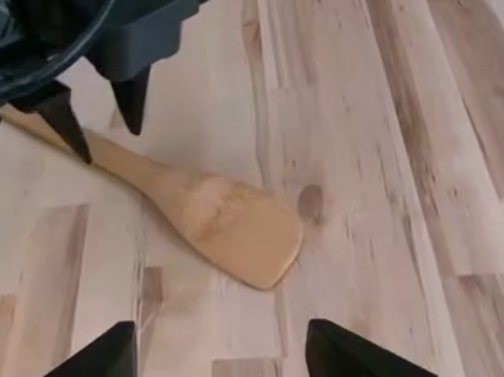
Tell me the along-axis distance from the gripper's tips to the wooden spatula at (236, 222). 0.201 meters
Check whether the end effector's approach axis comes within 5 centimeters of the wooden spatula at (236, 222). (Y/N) Y
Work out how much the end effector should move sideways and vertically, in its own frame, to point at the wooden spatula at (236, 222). 0.023 meters to the right, 0.031 meters down
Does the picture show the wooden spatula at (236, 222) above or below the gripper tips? above
